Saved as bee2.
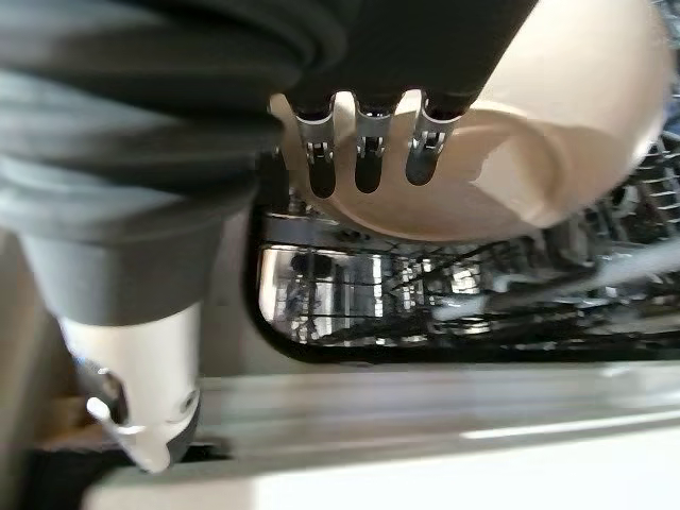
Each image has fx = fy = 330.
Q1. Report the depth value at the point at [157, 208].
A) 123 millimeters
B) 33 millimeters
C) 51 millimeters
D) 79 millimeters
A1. C

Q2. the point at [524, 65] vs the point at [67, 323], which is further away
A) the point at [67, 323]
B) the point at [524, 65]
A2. B

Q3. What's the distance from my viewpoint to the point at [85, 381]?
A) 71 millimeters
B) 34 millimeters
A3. A

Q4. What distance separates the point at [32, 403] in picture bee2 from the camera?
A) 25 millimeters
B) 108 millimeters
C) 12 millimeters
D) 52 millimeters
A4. B

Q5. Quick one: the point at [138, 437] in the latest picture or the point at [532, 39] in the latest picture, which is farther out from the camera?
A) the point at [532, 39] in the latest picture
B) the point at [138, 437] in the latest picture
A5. A

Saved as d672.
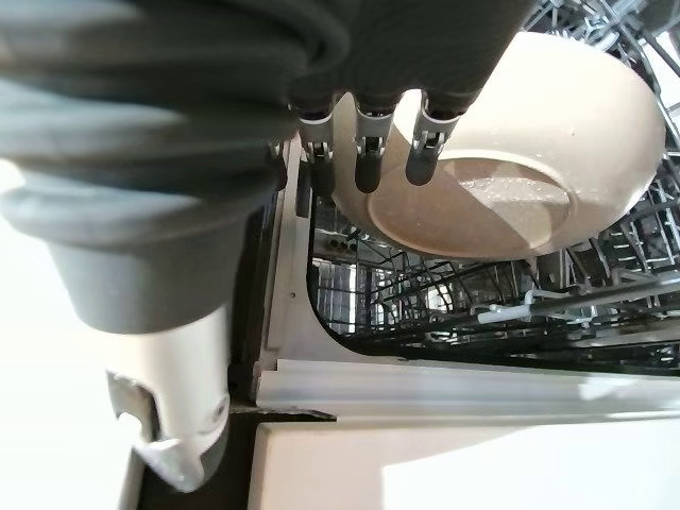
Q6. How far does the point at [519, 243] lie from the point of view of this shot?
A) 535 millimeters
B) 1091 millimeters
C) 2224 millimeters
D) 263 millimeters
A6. D

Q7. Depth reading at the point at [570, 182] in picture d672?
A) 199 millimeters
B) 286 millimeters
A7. A

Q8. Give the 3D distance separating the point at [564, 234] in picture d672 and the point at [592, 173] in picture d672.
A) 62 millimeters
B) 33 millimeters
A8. A

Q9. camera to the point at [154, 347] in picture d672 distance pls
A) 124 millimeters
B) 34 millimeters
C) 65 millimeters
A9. C

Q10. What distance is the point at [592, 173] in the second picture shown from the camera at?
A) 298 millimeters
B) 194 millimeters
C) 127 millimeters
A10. B

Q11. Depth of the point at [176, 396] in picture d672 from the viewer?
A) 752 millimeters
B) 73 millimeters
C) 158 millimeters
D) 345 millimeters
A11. B

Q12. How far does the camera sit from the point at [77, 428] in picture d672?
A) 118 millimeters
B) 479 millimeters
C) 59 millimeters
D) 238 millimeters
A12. A

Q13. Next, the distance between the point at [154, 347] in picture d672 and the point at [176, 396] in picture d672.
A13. 15 millimeters

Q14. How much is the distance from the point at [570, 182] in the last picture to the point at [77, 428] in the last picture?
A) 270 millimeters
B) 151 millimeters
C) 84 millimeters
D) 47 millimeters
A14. A

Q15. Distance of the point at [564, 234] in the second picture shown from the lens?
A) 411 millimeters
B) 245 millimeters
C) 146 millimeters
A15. B

